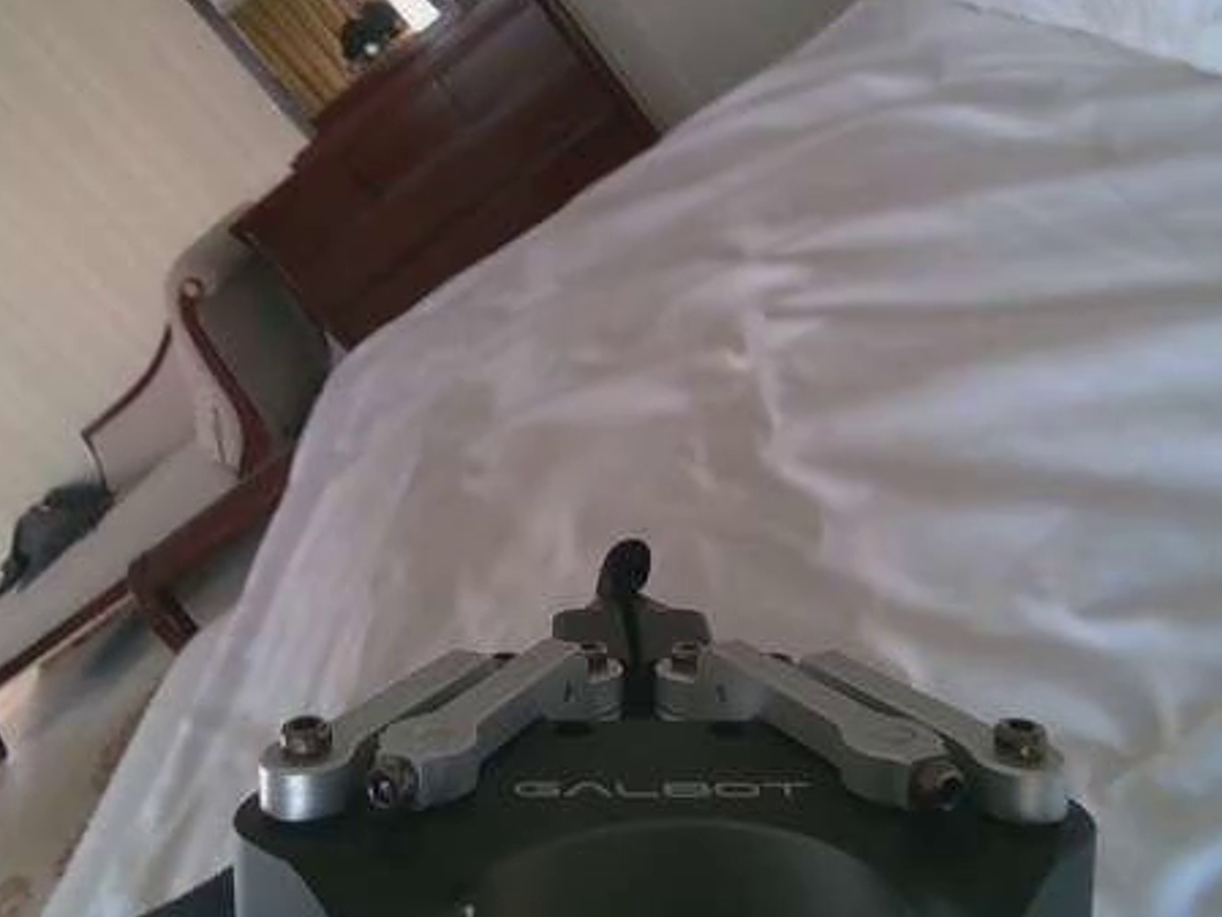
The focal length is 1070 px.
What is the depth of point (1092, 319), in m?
0.569
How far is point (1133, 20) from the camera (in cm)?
72.6
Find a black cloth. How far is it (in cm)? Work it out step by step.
Pixel: (363, 36)
Edge pixels: (344, 58), (394, 8)
Apparent size = √((394 - 344)² + (58 - 8)²) = 71 px
Physical size ≈ 22.2 cm
Distance from the camera = focal length × physical size / apparent size = 1070 × 22.2 / 71 = 334.6 cm
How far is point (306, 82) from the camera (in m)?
3.387
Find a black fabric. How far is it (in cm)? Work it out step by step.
Pixel: (74, 510)
Edge pixels: (1, 570), (100, 484)
Apparent size = √((100 - 1)² + (570 - 484)²) = 131 px
Physical size ≈ 44.6 cm
Distance from the camera = focal length × physical size / apparent size = 1070 × 44.6 / 131 = 364.3 cm
